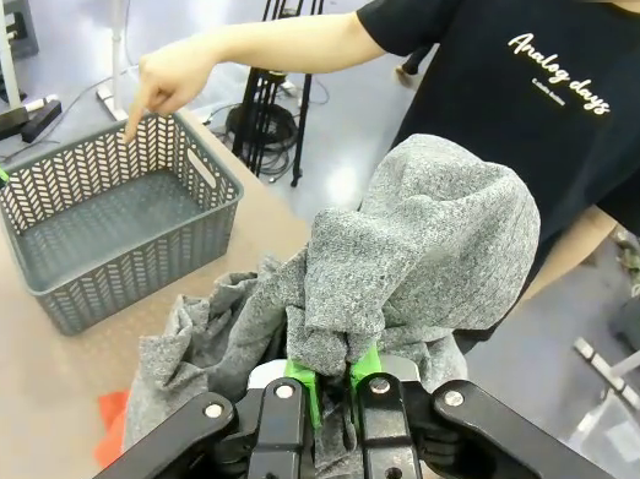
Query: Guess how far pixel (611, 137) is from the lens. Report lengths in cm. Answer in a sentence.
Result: Pixel (611, 137) sits 43 cm from the camera.
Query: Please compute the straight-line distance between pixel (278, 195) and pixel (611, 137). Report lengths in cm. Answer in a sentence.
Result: A string stretched from pixel (278, 195) to pixel (611, 137) would measure 160 cm.
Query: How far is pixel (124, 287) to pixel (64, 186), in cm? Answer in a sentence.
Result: The real-world distance between pixel (124, 287) and pixel (64, 186) is approximately 21 cm.
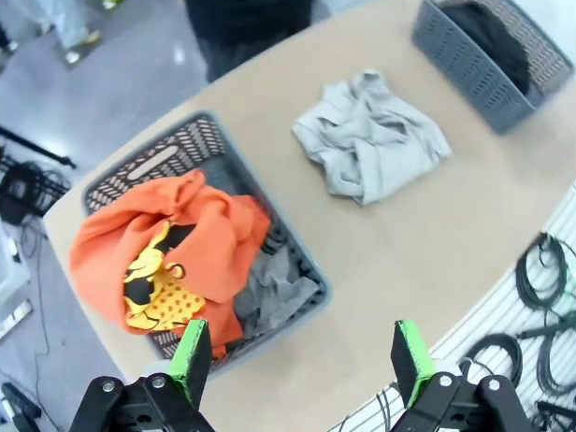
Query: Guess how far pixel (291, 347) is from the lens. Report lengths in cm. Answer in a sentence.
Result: Pixel (291, 347) sits 49 cm from the camera.
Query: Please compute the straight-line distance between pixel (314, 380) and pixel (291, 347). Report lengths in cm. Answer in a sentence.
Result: A string stretched from pixel (314, 380) to pixel (291, 347) would measure 6 cm.
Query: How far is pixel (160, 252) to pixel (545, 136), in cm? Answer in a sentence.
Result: The real-world distance between pixel (160, 252) and pixel (545, 136) is approximately 73 cm.
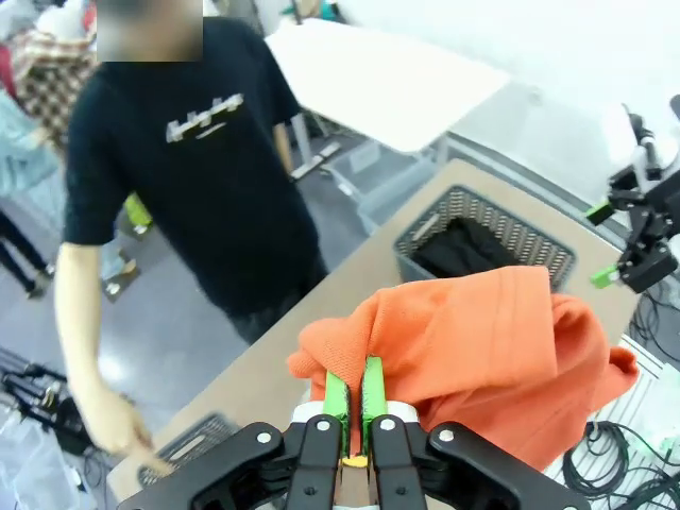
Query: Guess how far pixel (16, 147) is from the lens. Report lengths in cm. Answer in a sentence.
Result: Pixel (16, 147) sits 113 cm from the camera.
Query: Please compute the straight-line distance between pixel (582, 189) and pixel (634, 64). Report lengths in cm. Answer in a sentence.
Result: A string stretched from pixel (582, 189) to pixel (634, 64) would measure 80 cm.
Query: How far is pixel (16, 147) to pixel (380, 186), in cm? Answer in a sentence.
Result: The real-world distance between pixel (16, 147) and pixel (380, 186) is approximately 177 cm.
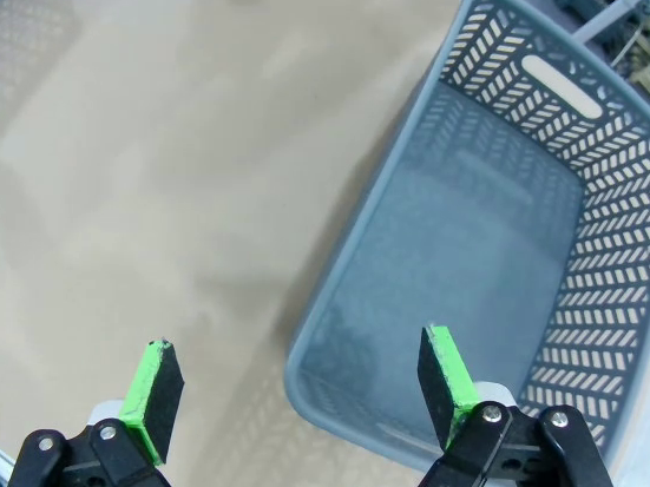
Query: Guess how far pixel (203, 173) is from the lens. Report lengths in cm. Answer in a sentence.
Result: Pixel (203, 173) sits 32 cm from the camera.
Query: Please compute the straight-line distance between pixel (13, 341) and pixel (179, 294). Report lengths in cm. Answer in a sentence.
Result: A string stretched from pixel (13, 341) to pixel (179, 294) would measure 15 cm.
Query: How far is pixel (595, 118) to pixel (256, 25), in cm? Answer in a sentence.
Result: The real-world distance between pixel (595, 118) and pixel (256, 25) is approximately 31 cm.
